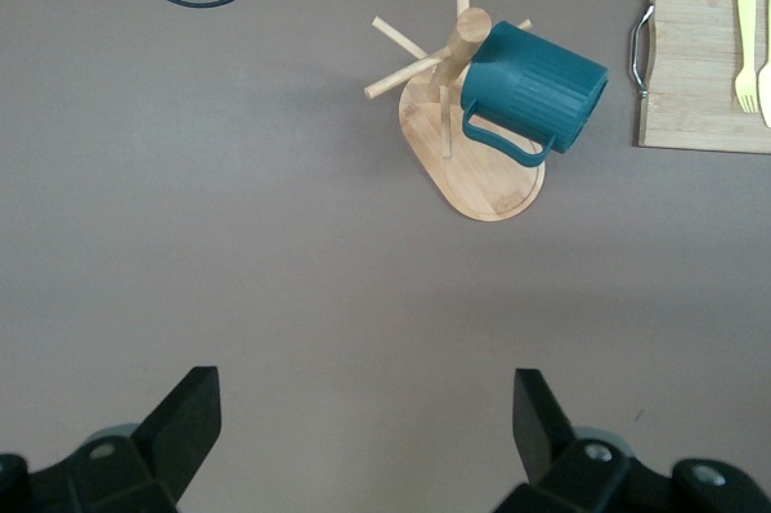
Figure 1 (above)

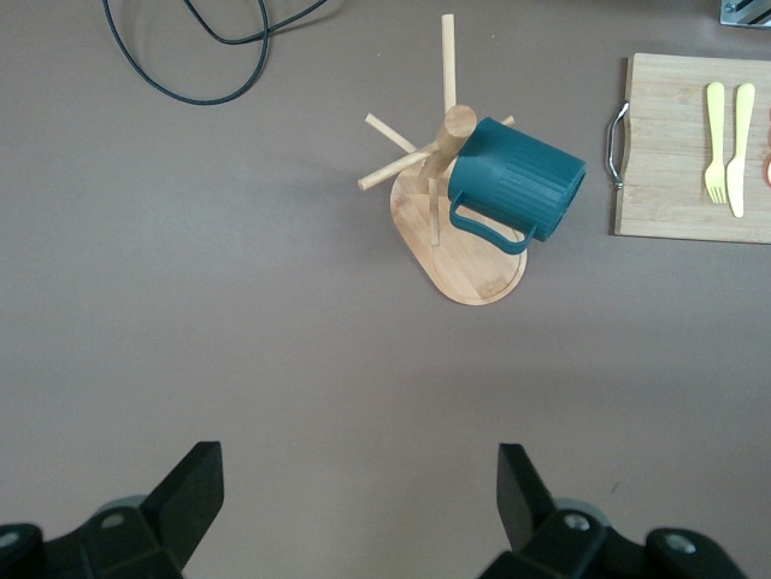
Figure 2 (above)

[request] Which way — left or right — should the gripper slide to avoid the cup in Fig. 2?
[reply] Left
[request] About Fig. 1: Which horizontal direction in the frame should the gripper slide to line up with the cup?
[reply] Right
